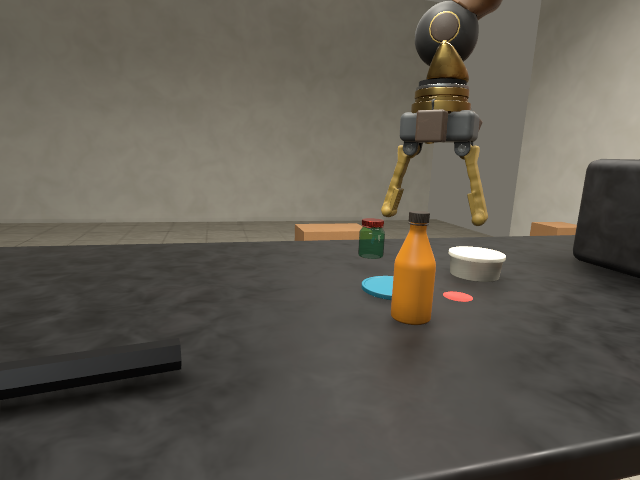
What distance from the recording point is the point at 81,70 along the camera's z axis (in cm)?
543.1

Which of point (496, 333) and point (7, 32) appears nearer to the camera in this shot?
point (496, 333)

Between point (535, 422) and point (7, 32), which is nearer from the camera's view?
point (535, 422)

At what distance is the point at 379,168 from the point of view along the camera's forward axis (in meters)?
6.831

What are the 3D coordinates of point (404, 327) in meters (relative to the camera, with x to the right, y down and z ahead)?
(0.134, 0.139, 0.631)

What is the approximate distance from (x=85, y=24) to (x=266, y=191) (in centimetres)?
328.9

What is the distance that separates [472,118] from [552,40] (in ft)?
16.247

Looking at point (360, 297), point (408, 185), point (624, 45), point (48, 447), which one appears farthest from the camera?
point (408, 185)

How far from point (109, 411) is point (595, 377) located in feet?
1.873

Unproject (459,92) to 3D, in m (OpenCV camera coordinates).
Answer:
(0.160, -0.169, 0.456)

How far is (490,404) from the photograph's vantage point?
43.9 cm

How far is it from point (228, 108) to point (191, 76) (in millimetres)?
664

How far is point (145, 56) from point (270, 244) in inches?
221.03

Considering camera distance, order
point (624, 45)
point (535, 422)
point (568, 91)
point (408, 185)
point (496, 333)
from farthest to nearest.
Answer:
point (408, 185) → point (568, 91) → point (624, 45) → point (496, 333) → point (535, 422)

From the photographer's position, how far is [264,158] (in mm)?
6302

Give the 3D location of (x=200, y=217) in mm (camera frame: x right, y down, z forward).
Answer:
(-1875, -353, 6240)

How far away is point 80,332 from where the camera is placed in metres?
0.574

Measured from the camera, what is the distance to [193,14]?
18.481ft

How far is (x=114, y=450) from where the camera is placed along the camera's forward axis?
1.157ft

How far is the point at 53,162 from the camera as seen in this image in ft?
18.286

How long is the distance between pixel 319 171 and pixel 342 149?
0.531m

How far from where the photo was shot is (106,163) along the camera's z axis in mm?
5746

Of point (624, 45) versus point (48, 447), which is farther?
point (624, 45)
